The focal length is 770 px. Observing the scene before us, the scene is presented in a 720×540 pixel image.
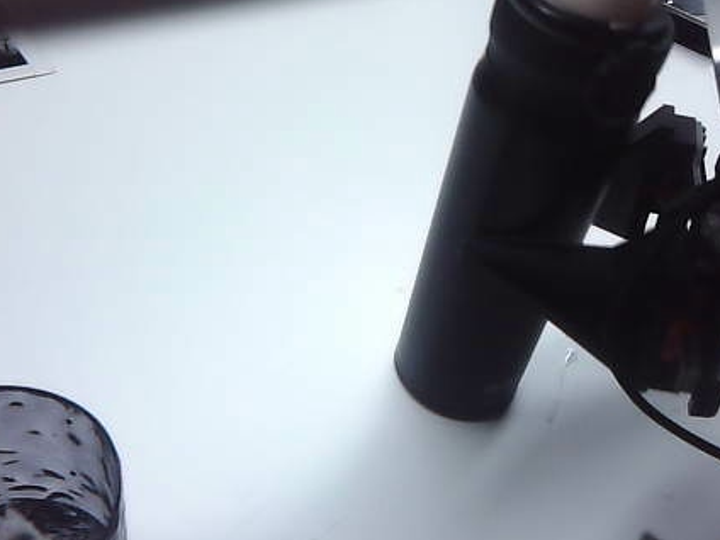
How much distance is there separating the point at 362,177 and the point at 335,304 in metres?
0.116

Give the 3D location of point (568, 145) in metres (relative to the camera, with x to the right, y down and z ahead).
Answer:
(0.071, -0.042, 0.258)

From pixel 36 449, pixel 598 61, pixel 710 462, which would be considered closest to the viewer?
pixel 598 61

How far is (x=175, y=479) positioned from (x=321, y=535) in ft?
0.218

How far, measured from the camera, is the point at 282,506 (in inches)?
13.07

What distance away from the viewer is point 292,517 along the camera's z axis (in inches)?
12.96

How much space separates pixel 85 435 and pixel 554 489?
21.2 centimetres

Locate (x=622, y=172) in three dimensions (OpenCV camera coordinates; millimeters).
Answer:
(112, -42, 323)

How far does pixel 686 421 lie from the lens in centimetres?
39.4

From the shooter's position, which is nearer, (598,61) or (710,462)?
(598,61)

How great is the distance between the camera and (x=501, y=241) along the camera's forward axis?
0.289 metres

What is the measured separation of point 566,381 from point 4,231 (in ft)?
1.012

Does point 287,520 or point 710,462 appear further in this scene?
point 710,462

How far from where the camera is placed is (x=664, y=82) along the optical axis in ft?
2.152

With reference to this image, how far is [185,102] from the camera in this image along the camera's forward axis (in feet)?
1.743

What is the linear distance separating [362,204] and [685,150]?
21.8 cm

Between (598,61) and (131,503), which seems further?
(131,503)

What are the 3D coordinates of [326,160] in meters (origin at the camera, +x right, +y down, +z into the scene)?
(-0.022, -0.072, 0.508)

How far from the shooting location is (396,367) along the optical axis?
1.276 feet

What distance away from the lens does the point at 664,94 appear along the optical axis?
641mm

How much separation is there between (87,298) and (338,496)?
165mm

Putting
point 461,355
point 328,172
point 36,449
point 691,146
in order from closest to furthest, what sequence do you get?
point 36,449
point 691,146
point 461,355
point 328,172

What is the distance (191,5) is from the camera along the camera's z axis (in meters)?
0.628
